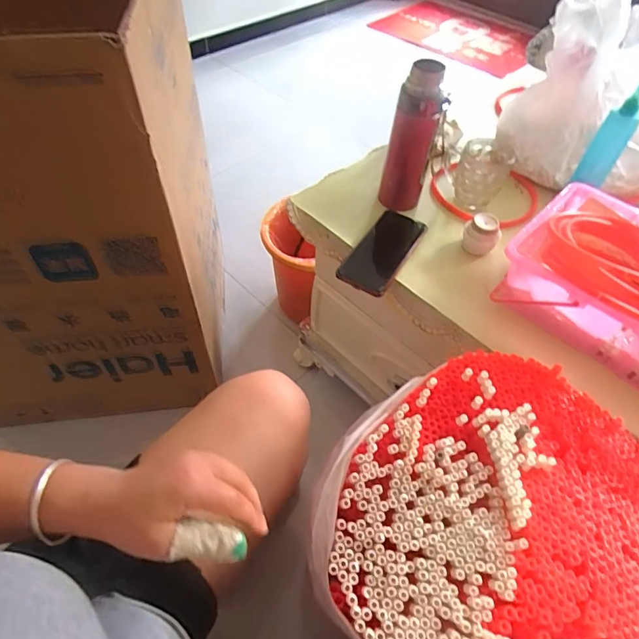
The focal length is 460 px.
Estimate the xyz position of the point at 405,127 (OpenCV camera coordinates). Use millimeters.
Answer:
(119, -267, 634)

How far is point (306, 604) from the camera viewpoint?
95.9cm

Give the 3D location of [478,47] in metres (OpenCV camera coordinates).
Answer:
(0.795, -1.362, 2.279)

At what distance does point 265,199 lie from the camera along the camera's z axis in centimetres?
157.7

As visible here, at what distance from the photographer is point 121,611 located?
0.420 metres

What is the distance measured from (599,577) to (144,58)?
717 millimetres

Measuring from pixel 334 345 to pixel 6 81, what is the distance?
68.2 centimetres

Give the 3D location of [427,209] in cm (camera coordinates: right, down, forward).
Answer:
(17.8, -18.2, 75.3)

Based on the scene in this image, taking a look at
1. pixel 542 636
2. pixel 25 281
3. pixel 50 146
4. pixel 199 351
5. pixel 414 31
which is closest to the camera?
pixel 542 636

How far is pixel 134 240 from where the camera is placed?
25.52 inches

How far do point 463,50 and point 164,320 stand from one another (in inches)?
84.41

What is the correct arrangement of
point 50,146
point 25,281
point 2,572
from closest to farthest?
point 2,572 < point 50,146 < point 25,281

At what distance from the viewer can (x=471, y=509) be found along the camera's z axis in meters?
0.433

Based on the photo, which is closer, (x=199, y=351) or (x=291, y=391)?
(x=291, y=391)

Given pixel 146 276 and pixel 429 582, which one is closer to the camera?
pixel 429 582

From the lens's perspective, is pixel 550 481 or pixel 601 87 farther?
pixel 601 87

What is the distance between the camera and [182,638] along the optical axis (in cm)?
42.9

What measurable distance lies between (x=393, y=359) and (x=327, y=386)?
263mm

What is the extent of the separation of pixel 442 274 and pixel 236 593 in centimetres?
71.3

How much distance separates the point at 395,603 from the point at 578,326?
1.286 ft

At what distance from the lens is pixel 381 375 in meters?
0.886

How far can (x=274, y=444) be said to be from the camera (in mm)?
537

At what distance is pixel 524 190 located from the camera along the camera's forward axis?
80.0 cm
